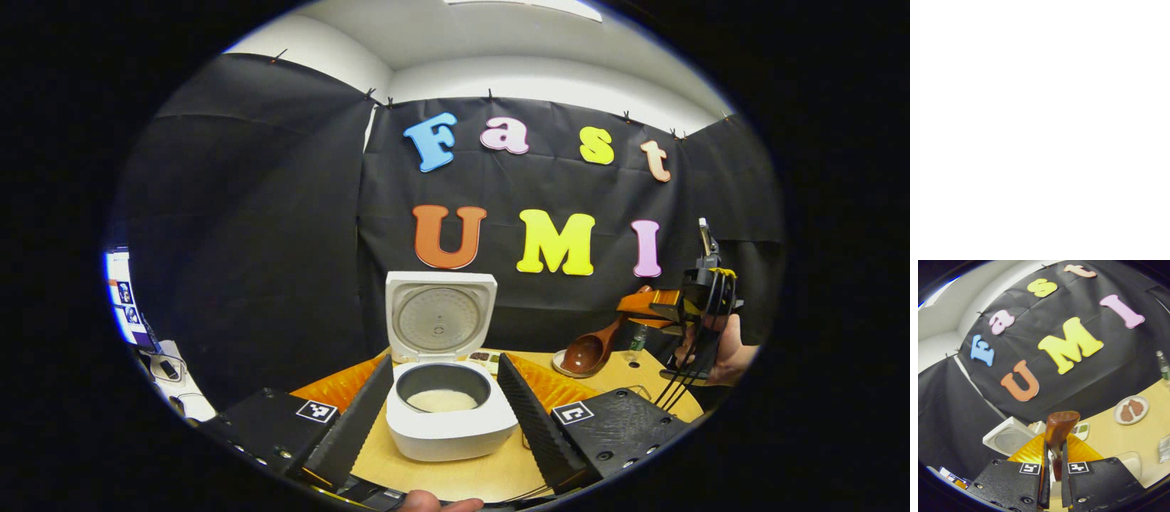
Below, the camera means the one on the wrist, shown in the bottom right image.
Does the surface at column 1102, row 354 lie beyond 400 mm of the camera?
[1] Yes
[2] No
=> 1
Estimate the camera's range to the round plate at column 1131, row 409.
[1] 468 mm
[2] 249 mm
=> 1
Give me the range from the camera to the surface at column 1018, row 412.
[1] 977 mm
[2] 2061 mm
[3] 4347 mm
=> 1
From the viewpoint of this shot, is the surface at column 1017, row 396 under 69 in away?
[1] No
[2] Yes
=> 2
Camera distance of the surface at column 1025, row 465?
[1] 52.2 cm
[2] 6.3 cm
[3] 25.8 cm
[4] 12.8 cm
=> 2
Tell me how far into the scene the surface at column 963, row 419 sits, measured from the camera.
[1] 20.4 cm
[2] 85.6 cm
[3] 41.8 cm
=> 2
